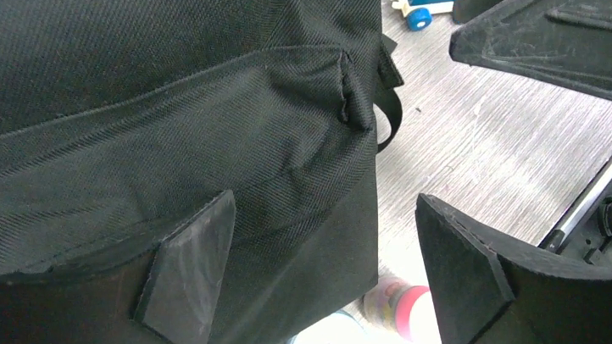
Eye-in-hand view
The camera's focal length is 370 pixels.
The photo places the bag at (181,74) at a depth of 0.144 m.
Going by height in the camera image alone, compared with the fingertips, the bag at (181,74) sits higher.
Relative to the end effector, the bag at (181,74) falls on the left.
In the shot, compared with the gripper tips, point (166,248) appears lower.
